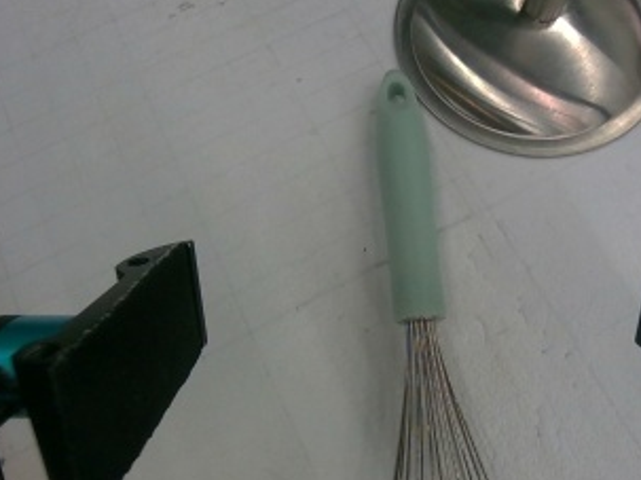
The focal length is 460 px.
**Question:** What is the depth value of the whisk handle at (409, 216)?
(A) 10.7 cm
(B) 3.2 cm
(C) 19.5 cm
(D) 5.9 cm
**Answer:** C

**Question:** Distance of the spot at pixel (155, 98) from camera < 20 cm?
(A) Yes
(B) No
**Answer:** B

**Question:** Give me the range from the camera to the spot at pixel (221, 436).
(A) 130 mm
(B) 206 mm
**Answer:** B

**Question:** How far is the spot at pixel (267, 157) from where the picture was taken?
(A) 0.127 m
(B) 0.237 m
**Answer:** B

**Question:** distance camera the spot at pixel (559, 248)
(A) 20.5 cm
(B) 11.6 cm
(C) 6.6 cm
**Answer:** A

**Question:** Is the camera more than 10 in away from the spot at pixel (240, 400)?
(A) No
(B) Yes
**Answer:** A

